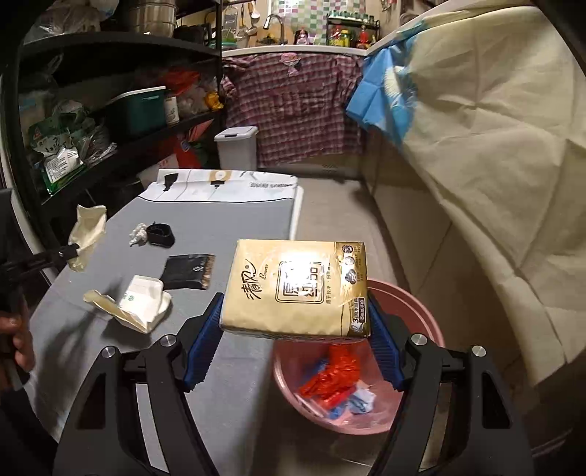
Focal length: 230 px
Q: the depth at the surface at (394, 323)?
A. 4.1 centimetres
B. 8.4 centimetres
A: B
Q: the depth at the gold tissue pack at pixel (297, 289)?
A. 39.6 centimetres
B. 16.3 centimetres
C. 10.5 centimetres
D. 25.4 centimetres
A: C
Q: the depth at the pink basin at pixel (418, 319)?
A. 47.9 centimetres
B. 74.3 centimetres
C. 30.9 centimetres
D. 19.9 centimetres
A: C
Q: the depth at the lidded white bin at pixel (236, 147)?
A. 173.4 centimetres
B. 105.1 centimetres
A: B
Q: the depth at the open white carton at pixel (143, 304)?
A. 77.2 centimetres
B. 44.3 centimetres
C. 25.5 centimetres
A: C
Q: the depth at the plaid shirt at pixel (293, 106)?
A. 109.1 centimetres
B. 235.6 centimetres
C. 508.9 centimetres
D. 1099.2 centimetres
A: A
